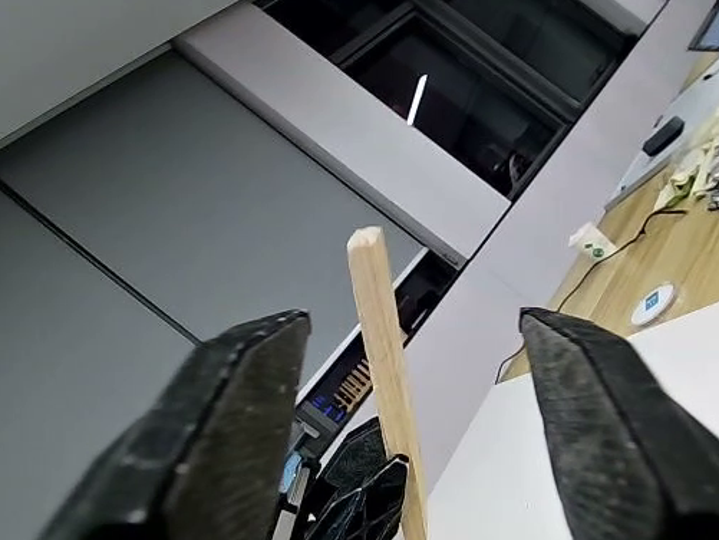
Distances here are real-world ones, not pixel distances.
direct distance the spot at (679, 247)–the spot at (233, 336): 736 mm.
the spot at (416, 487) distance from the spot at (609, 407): 162 mm.
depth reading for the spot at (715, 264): 501 mm.
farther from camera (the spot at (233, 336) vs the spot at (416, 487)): The spot at (416, 487).
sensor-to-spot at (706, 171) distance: 688 mm.
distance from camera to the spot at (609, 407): 57 mm.
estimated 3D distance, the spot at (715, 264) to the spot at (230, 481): 634 mm.
